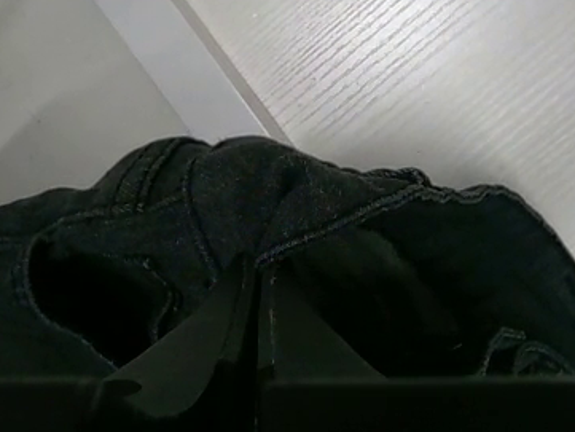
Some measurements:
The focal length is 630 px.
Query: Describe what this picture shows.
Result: A gripper's dark fingers are at the edge of a dark, stitched garment, with pale surfaces and a white strip behind it.
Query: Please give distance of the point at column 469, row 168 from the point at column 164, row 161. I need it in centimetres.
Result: approx. 14 cm
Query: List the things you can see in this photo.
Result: dark garment, gripper fingers, pale surfaces, white strip
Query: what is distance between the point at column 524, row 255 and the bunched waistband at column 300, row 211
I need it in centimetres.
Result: approx. 13 cm
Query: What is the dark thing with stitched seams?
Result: It is a piece of dark clothing that looks like a pair of jeans.
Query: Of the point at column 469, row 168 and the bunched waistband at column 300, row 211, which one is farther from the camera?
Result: the point at column 469, row 168
